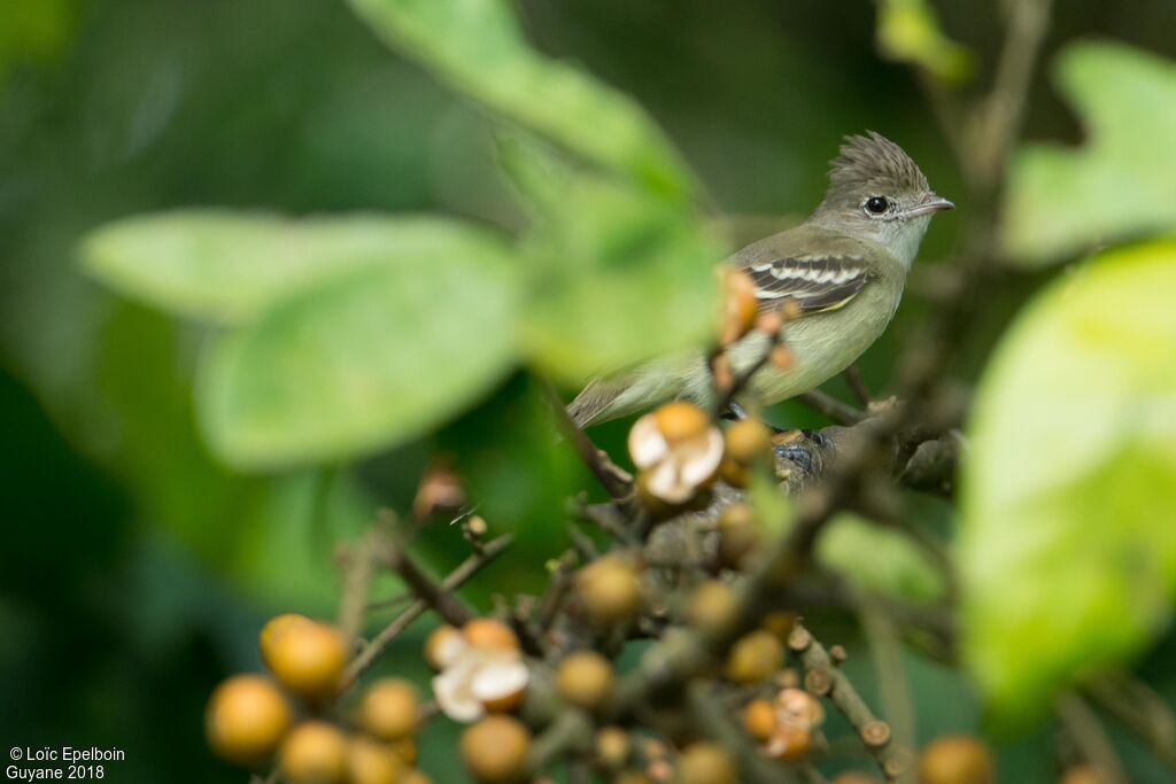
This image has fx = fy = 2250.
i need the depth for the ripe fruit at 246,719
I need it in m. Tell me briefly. 0.634 metres from the camera.
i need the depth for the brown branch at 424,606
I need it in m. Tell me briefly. 0.674 metres from the camera.
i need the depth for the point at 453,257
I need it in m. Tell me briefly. 0.570 metres from the camera.
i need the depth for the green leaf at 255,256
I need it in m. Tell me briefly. 0.570 metres from the camera.
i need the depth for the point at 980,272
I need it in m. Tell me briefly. 0.553 metres from the camera.
